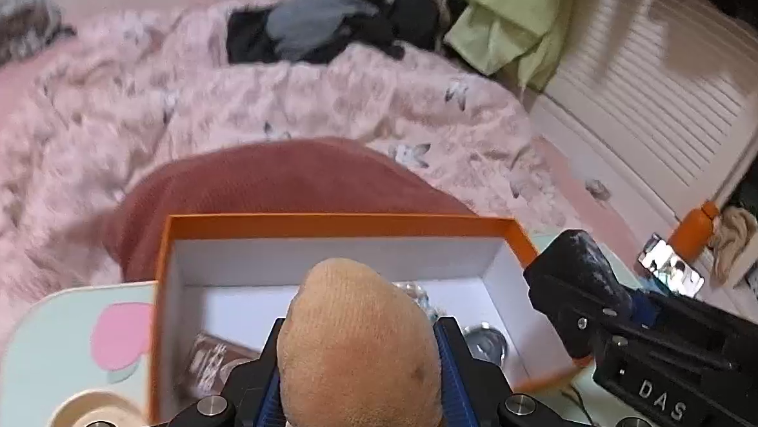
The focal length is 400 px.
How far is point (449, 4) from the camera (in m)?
1.017
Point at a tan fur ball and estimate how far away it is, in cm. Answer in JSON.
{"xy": [357, 351], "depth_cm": 9.1}
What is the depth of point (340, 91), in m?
0.587
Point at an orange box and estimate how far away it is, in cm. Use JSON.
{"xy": [231, 272], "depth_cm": 24.7}
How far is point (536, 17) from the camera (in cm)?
82.0
